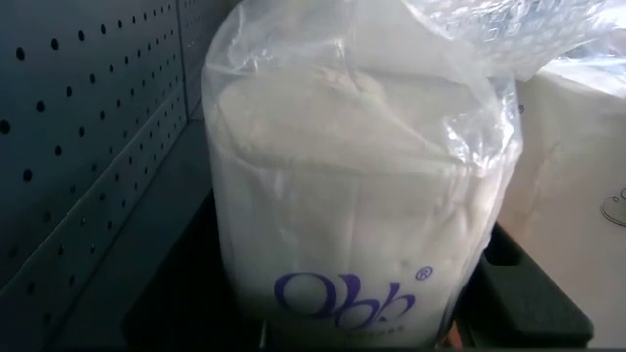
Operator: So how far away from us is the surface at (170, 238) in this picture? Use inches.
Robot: Approximately 9.6 inches
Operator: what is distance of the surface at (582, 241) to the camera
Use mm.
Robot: Approximately 122 millimetres
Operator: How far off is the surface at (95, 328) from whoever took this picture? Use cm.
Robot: Approximately 18.0 centimetres
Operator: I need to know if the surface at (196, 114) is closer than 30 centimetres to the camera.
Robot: No
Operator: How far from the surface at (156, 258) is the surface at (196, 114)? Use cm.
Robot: Approximately 27.5 centimetres
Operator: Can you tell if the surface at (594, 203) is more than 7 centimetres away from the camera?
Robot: Yes
